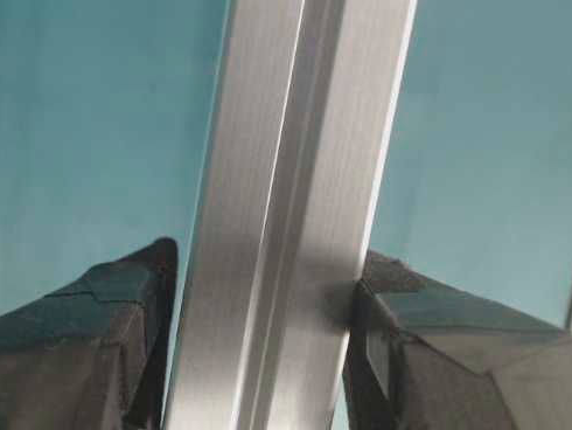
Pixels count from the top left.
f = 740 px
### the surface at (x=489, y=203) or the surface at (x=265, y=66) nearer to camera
surface at (x=265, y=66)

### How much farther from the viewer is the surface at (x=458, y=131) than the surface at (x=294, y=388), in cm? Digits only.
42.3

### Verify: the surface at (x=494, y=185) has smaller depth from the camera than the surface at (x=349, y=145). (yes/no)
no

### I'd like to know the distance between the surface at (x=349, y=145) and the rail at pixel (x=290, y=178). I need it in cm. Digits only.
1.1

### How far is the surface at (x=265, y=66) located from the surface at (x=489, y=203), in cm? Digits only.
47.4

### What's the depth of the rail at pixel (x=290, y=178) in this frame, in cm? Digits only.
12.3

